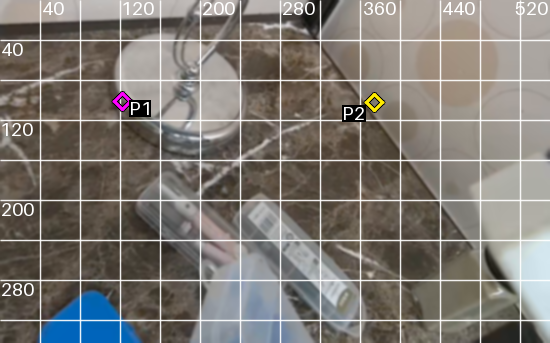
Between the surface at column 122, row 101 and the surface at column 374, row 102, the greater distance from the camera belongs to the surface at column 374, row 102.
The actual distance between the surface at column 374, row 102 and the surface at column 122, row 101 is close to 0.409 m.
